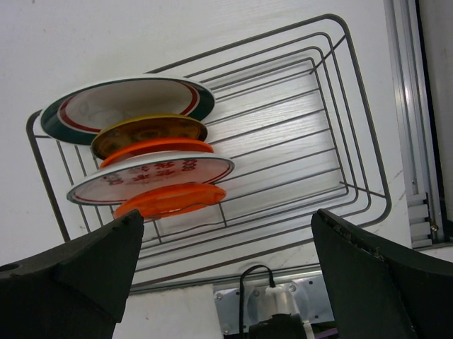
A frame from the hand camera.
To get the orange plate @ (x=182, y=198) over to the dish rack @ (x=290, y=118), would it have to go right or left in the image? Right
To reach the white dark-rimmed plate @ (x=74, y=118), which way would the dish rack @ (x=290, y=118) need to slide across the image, right or left? Left
In the displayed image, does the orange plate @ (x=182, y=198) lie down or up relative to the dish rack @ (x=290, y=118)? Down
